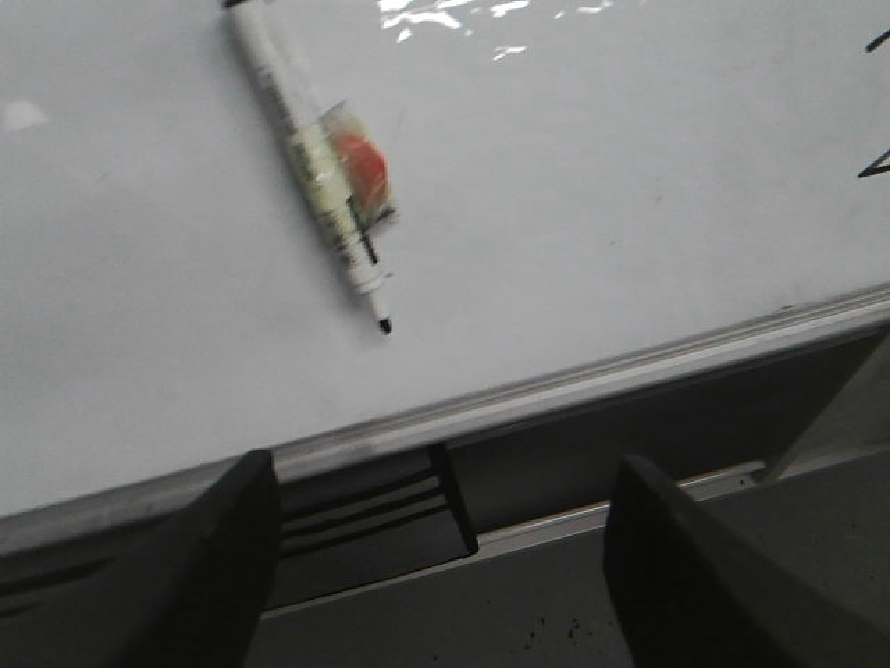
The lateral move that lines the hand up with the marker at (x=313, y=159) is 4.3 centimeters left.
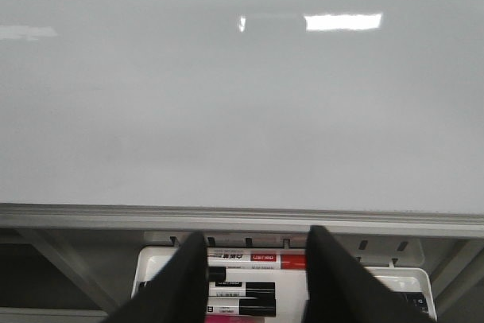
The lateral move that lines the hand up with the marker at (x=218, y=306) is 3.8 centimeters left.
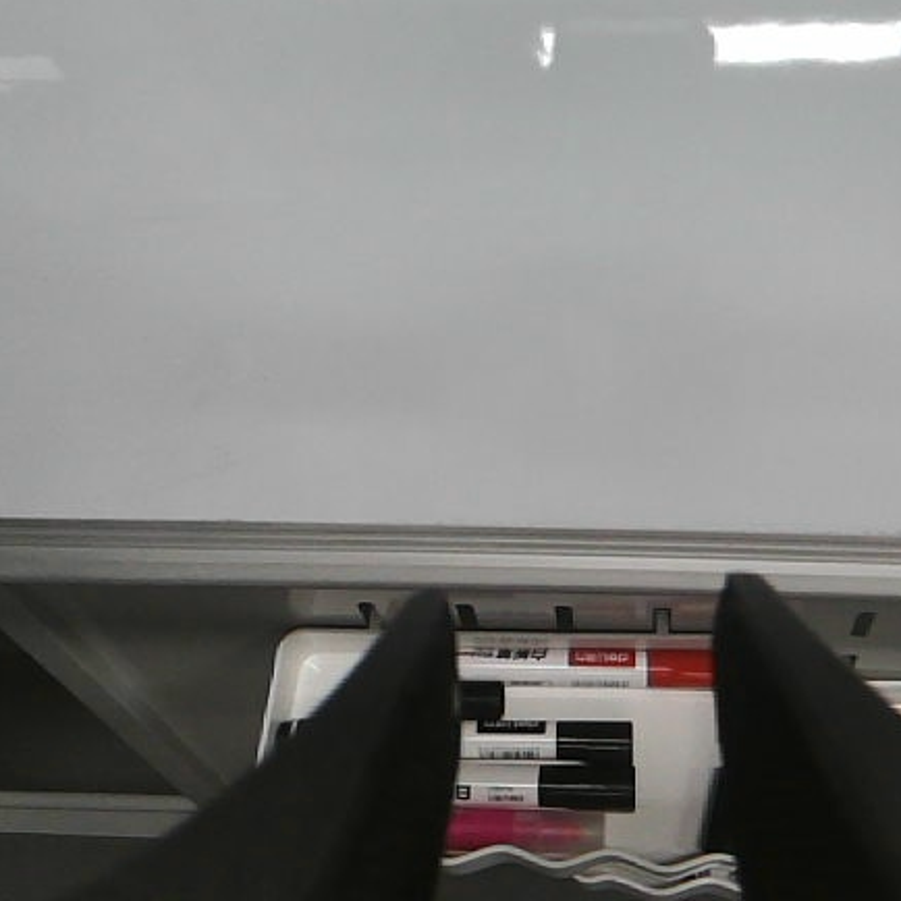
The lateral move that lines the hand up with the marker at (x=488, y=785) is 3.6 centimeters left.
